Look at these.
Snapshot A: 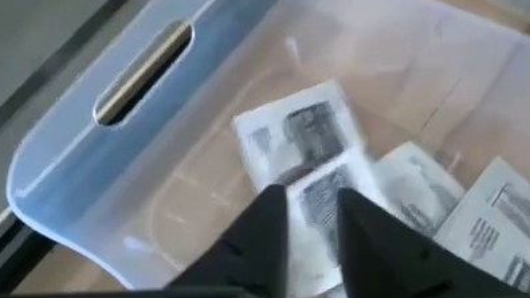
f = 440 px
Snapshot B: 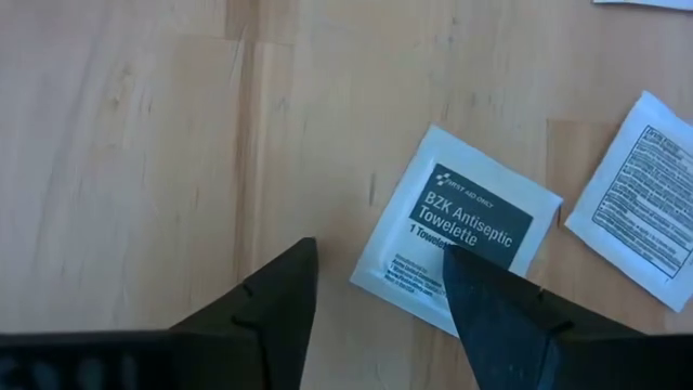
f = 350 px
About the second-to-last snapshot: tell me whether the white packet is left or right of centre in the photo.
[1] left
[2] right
2
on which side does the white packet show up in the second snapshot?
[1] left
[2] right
2
